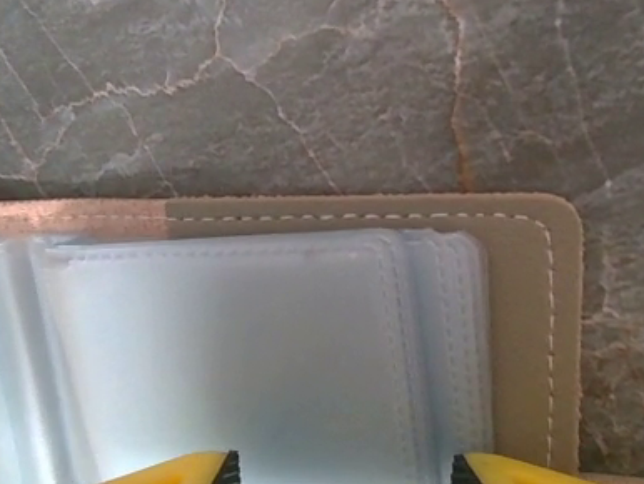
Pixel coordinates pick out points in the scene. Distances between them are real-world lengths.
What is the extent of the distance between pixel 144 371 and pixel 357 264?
1.61 inches

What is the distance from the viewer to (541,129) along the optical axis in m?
0.081

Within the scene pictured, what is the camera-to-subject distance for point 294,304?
3.73 inches

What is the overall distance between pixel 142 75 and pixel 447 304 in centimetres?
5.6

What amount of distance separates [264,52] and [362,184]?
23mm

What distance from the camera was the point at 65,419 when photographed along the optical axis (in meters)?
0.114

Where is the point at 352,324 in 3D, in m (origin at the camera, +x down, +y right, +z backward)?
(0.012, 0.004, -0.093)

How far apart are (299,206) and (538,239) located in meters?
0.033

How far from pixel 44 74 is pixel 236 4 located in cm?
3.5

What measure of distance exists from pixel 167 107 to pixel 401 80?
3.6cm

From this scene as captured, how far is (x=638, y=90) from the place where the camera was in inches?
3.01

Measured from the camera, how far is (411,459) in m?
0.095

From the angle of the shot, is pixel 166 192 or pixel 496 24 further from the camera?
pixel 166 192

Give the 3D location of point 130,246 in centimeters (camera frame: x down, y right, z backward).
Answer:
(0.1, -2.9, -10.1)

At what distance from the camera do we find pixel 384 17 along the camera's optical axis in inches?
3.31

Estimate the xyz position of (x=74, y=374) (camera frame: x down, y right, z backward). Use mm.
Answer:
(22, -41, -110)

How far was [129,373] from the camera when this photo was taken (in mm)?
107

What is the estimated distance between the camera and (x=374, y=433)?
0.315 feet

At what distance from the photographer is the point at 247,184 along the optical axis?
0.320 feet

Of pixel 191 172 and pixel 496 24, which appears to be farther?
pixel 191 172
